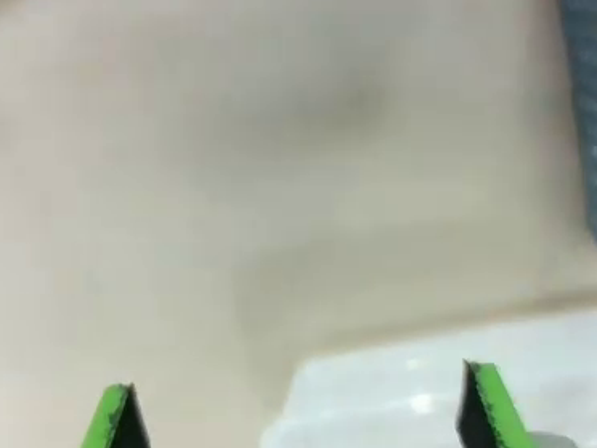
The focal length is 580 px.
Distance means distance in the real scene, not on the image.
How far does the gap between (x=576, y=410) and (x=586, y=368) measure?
46 mm

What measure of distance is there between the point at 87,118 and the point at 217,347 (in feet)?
0.67

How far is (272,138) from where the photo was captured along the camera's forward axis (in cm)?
39.1

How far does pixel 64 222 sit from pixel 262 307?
0.540 feet

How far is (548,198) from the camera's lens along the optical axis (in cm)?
40.0

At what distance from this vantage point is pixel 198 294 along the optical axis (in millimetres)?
437

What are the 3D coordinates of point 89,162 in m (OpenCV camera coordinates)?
(-0.150, -0.045, 0.401)

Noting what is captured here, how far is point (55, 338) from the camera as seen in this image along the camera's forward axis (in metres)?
0.46

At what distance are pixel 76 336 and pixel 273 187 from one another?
21.2 cm

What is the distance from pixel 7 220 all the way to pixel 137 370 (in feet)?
0.54

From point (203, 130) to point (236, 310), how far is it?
14.1 centimetres

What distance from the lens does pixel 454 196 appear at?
40.2cm

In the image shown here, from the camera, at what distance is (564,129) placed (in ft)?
1.25

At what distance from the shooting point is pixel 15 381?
478 mm

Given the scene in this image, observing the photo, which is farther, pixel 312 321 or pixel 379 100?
pixel 312 321

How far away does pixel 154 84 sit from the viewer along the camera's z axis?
0.38 meters

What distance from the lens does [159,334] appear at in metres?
0.45

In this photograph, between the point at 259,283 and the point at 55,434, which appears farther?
the point at 55,434

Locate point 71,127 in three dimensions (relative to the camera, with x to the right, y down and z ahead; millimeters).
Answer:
(-161, -70, 391)

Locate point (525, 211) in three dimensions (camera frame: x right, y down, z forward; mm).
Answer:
(166, -11, 405)

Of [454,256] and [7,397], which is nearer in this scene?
[454,256]
